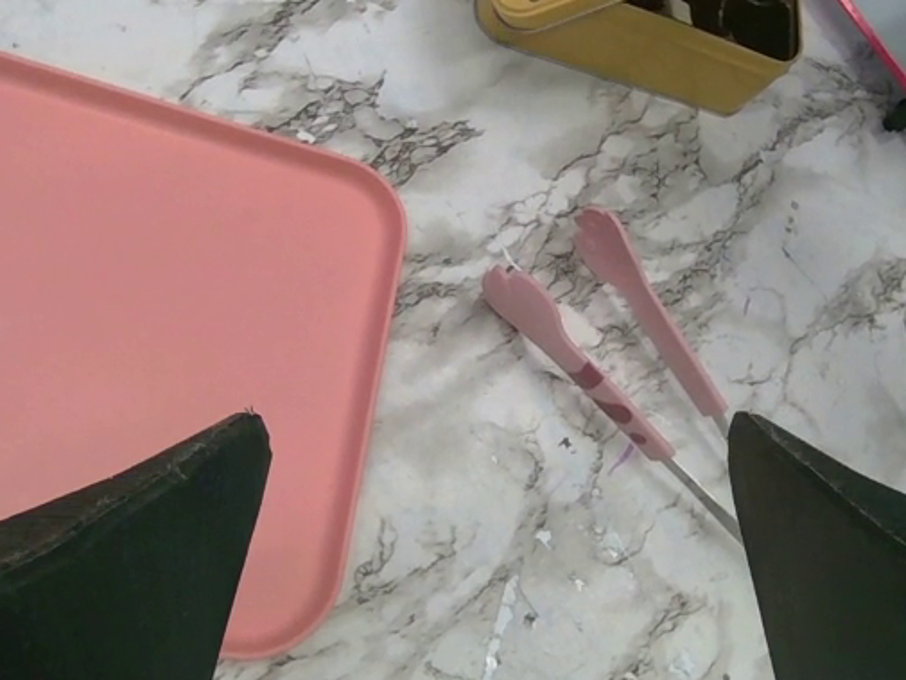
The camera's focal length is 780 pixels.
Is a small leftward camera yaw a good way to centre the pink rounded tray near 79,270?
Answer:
yes
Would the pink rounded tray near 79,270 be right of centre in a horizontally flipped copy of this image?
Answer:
yes
